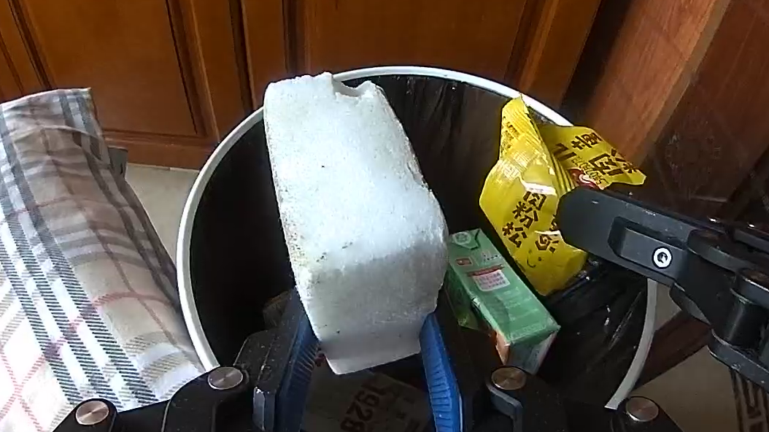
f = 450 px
Input: Not the length, the width: how wide is the white foam block? Round it.
Output: 3 centimetres
Input: distance camera the yellow wrapper
Round it.
Output: 14 centimetres
